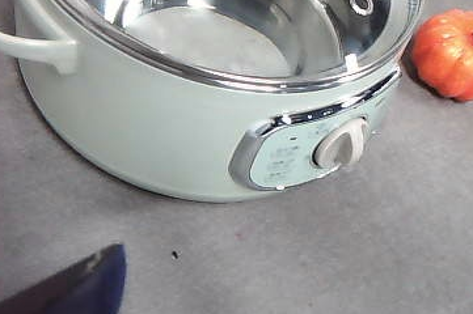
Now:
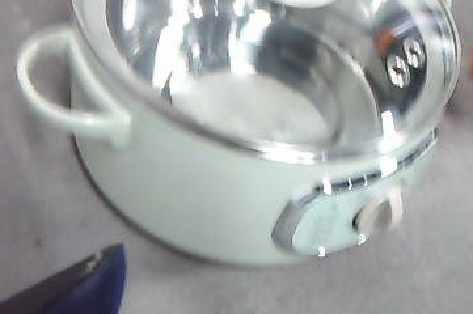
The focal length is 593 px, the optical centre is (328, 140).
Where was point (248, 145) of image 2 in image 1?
[204, 74]
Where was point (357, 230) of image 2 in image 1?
[316, 164]
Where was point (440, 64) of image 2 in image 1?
[405, 1]
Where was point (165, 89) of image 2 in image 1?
[117, 19]
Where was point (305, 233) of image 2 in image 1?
[263, 165]
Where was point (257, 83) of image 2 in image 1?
[215, 18]
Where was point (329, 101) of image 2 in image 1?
[290, 38]
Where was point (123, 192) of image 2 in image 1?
[74, 124]
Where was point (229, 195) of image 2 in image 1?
[184, 125]
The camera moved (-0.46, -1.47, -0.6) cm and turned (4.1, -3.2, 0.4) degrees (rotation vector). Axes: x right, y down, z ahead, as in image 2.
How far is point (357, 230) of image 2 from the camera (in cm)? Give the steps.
Match in image 1: (316, 164)
Lens distortion: small
Corrected for the turn = (316, 164) rotated by (-4.1, 3.2, -0.4) degrees = (349, 207)
Parallax in y = 207 - 230 = -23 px
Pixels from centre = 207 - 140 = 67 px
Depth = (focal length * move down - pixels from centre * move ahead) / parallax = (593 * (-1.47) - 67 * (-0.6)) / (-23) = (-871.71 - (-40.2)) / (-23) = -831.51 / (-23) = 36.2 cm
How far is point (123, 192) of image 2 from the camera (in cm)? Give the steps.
Match in image 1: (74, 124)
Lens distortion: small
Corrected for the turn = (74, 124) rotated by (-4.1, 3.2, -0.4) degrees = (112, 168)
Parallax in y = 168 - 192 = -24 px
Pixels from centre = 168 - 140 = 28 px
Depth = (focal length * move down - pixels from centre * move ahead) / parallax = (593 * (-1.47) - 28 * (-0.6)) / (-24) = (-871.71 - (-16.8)) / (-24) = -854.91 / (-24) = 35.6 cm
